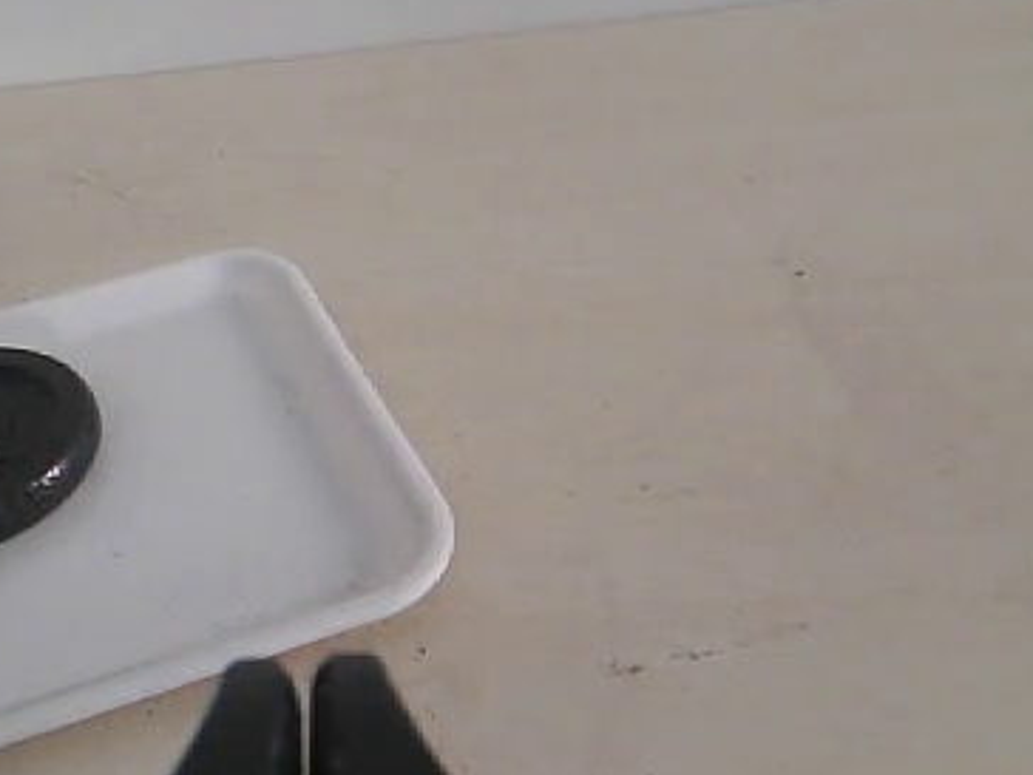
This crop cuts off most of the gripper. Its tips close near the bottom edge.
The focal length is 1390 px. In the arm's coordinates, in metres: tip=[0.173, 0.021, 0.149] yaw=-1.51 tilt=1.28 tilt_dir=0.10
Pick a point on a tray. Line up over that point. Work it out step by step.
Tray: at (262, 580)
Going straight down, the gripper lands: below the image
Gap right in the image ≈ -0.034 m
Gap up in the image ≈ 0.195 m
Image right, in the arm's axes = (cos(yaw), sin(yaw)) = (cos(-1.51), sin(-1.51)) = (0.061, -0.998)
Image up, in the arm's axes = (-sin(yaw), cos(yaw)) = (0.998, 0.061)
Move = gap right × image right + gap up × image up = -0.034 × (0.061, -0.998) + 0.195 × (0.998, 0.061) = (0.193, 0.046) m
Target = tip + move = (0.173, 0.021) + (0.193, 0.046) = (0.366, 0.067) m
Length of the move = √(0.193² + 0.046²) = 0.198 m
Lined up already (within 0.02 m)? 0.198 ≥ 0.02, so no
